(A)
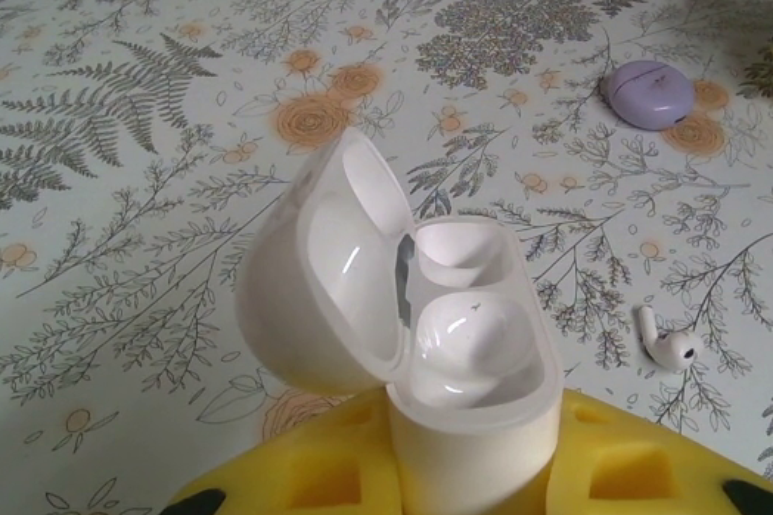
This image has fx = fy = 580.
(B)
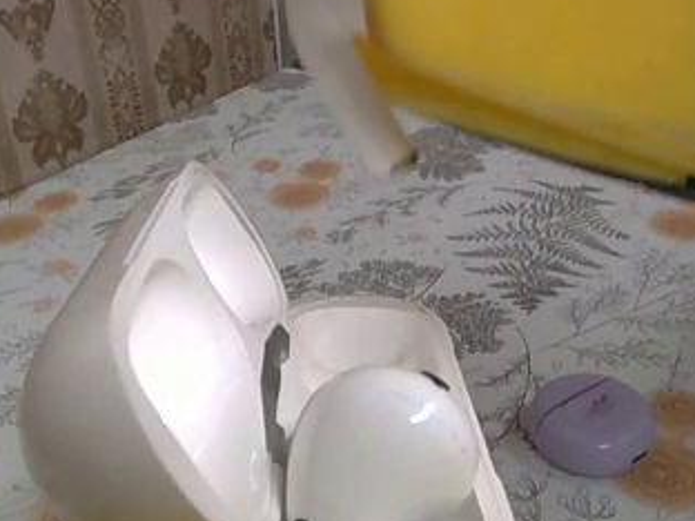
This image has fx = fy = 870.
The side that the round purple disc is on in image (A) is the right.
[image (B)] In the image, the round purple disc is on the right.
